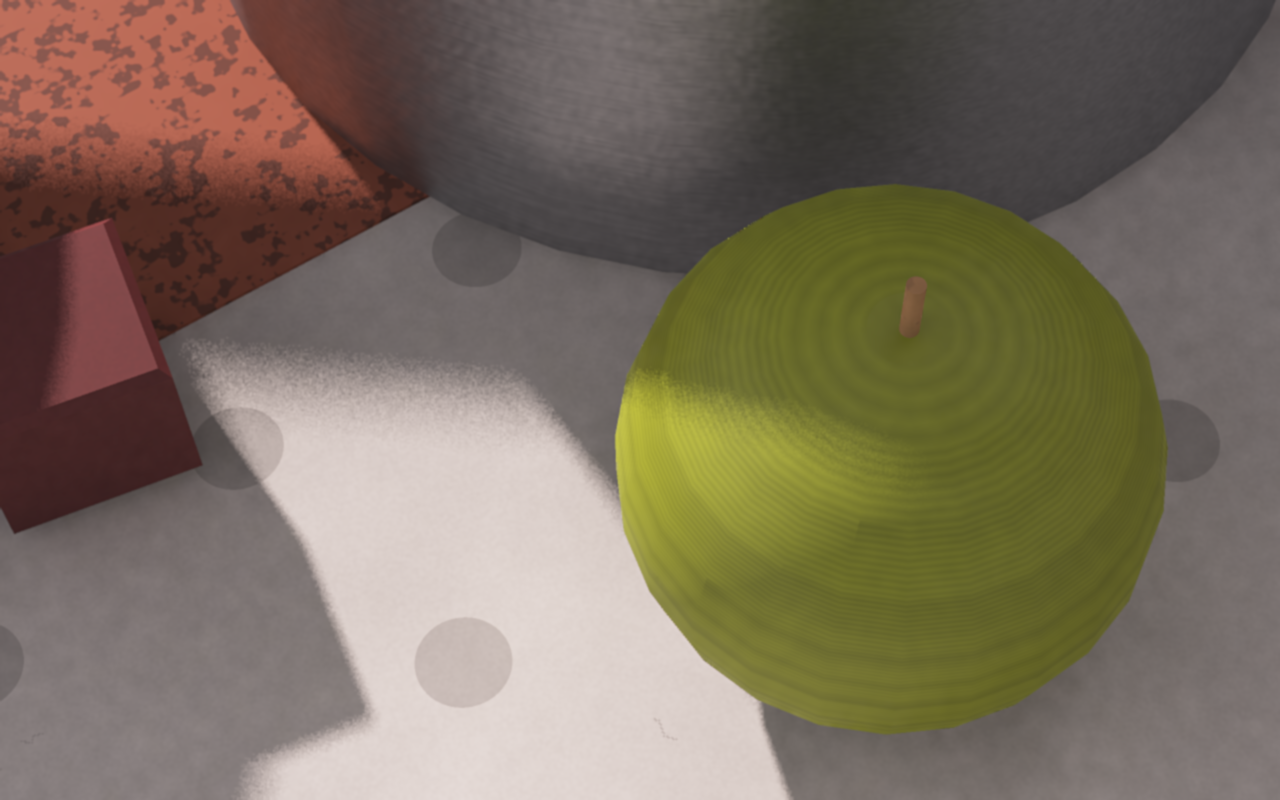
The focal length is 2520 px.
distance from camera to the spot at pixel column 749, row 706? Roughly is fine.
0.36 metres.

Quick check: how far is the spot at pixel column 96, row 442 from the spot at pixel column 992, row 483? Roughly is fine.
0.13 metres.

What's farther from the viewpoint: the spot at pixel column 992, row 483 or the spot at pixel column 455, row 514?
The spot at pixel column 455, row 514.

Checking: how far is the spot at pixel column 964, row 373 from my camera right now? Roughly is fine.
0.31 metres.

